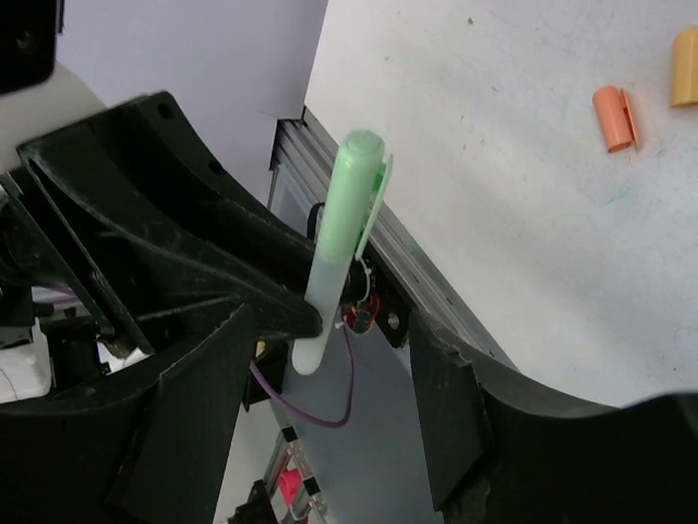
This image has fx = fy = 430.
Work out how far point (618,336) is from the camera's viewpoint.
about 30.2 cm

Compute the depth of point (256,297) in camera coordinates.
about 17.0 cm

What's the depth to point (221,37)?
about 56.9 cm

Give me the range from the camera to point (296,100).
about 68.7 cm

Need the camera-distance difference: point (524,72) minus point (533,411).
about 27.3 cm

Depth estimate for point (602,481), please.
about 4.4 cm

